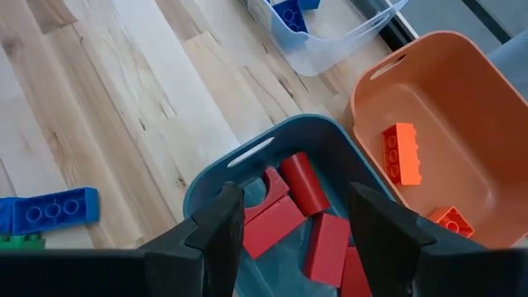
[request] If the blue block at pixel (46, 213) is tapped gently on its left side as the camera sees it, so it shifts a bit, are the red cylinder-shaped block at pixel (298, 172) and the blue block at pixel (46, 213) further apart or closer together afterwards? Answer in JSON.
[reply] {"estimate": "closer together"}
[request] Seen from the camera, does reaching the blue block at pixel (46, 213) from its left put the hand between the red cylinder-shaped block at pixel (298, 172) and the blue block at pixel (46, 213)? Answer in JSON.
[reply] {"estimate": "no"}
